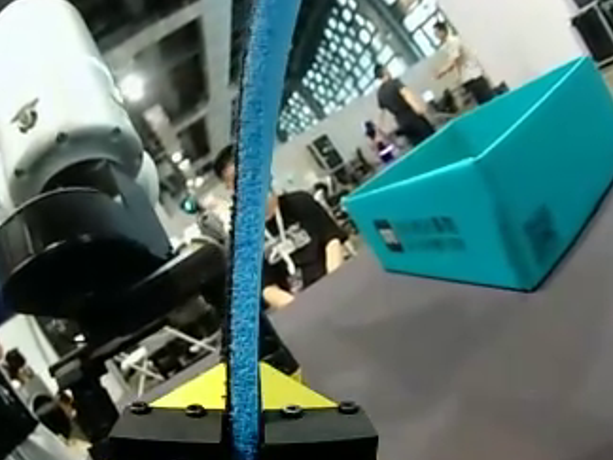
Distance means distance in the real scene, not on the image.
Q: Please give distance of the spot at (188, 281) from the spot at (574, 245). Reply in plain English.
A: Approximately 0.378 metres.
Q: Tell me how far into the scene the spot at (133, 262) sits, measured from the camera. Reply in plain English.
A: The camera is 0.175 metres from the spot at (133, 262).
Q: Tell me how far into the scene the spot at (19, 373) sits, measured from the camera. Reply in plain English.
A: 2.632 metres from the camera.
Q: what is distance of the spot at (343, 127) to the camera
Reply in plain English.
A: Roughly 7.292 metres.
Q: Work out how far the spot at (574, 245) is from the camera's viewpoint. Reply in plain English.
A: About 0.351 metres.
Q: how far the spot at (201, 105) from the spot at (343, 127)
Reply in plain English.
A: It's about 2.896 metres.
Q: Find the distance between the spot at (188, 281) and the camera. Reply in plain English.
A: Maybe 0.193 metres.
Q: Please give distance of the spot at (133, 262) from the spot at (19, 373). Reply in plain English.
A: Around 3.627 metres, point to point.
